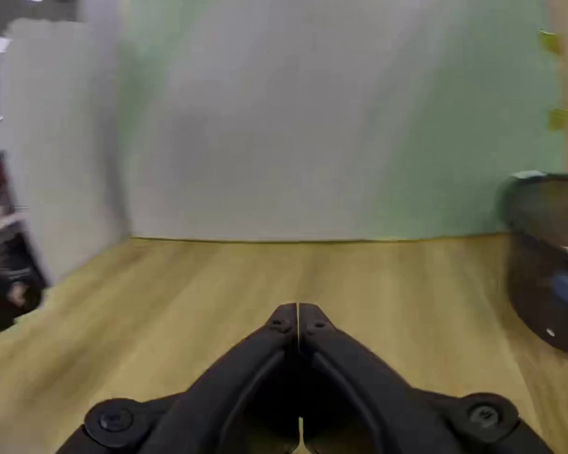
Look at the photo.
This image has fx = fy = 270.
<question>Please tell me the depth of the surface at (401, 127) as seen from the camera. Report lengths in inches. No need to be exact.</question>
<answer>The distance between the lens and the surface at (401, 127) is 18 in.</answer>
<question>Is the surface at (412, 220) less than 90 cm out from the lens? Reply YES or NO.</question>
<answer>YES</answer>
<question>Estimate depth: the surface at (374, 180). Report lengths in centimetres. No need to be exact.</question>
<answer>The z-distance from the camera to the surface at (374, 180) is 50 cm.</answer>
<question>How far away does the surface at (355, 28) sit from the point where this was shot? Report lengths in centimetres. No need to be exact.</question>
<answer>Relative to the camera, the surface at (355, 28) sits at a depth of 41 cm.</answer>
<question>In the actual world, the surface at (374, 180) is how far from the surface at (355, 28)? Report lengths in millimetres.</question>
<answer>The segment joining the surface at (374, 180) and the surface at (355, 28) has a length of 312 mm.</answer>
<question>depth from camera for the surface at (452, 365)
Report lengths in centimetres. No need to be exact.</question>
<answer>The estimated depth of the surface at (452, 365) from the camera is 26 cm.</answer>
